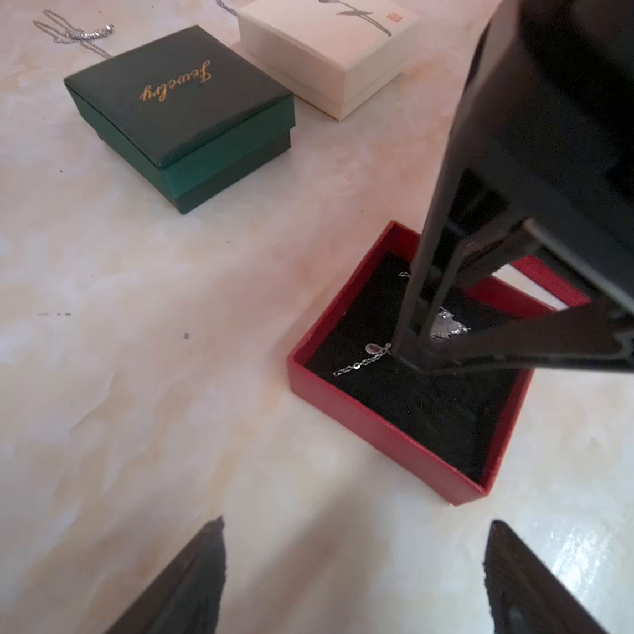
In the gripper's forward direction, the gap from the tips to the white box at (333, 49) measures 8 inches.
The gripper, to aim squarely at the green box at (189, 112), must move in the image up.
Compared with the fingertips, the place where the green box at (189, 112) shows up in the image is higher.
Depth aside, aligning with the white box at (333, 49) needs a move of 1 inch to the left and 5 inches up.
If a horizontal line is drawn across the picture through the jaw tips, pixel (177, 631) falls below it.
